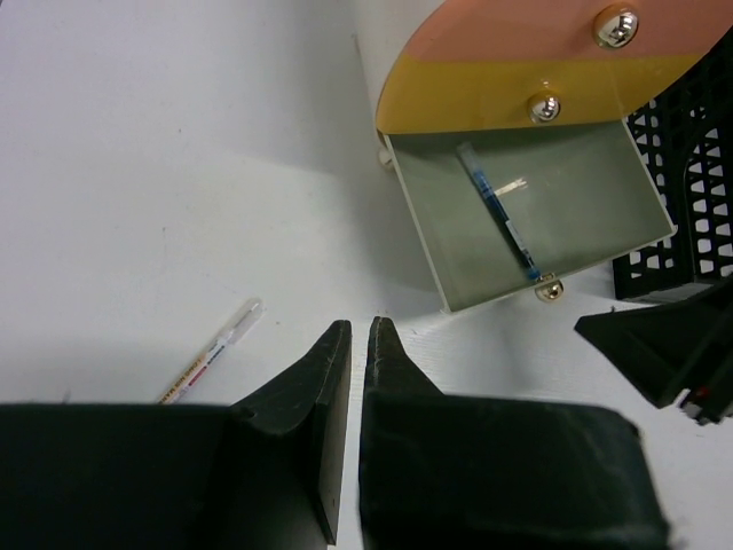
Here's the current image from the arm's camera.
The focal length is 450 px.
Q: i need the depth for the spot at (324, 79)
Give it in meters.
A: 0.434 meters
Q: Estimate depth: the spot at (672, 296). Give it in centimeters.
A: 40.8 centimeters
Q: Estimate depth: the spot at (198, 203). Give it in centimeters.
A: 38.4 centimeters
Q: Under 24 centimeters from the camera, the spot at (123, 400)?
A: No
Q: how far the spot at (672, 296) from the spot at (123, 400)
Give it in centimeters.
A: 48.0 centimeters
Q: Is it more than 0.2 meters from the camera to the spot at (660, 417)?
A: Yes
